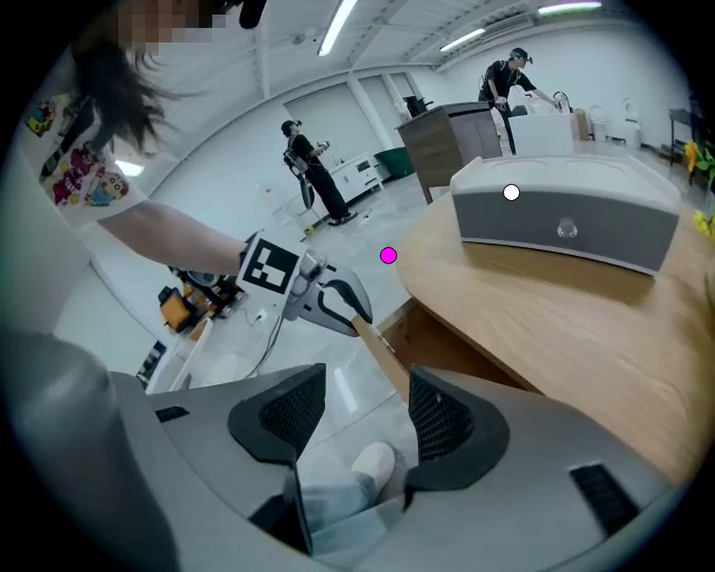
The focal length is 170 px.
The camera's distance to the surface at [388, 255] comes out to 1.194 m.
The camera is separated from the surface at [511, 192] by 0.122 m.
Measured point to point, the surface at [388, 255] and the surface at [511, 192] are 1.079 m apart.
